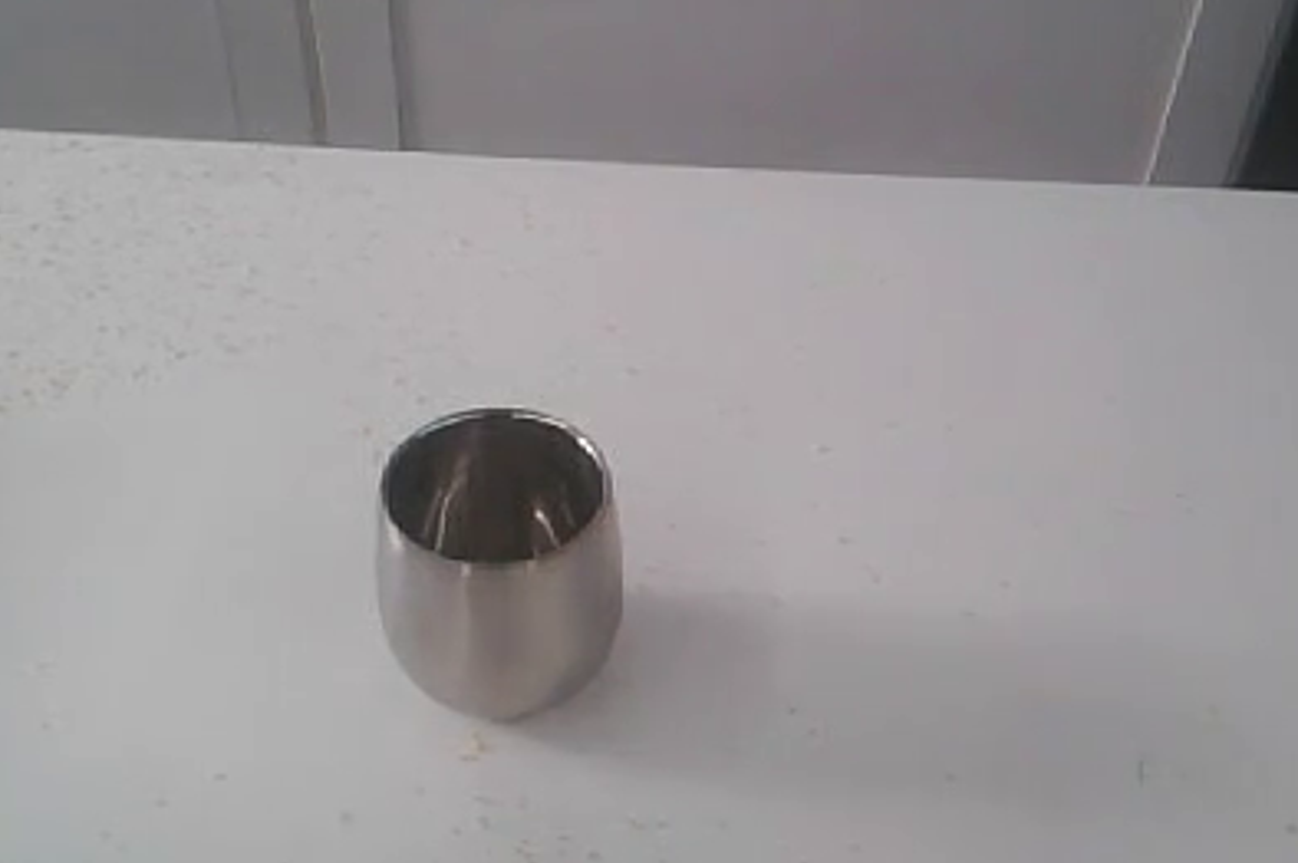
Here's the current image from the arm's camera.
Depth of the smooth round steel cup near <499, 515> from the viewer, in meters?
Around 0.501 meters.
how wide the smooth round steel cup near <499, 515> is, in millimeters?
Maybe 71 millimeters.
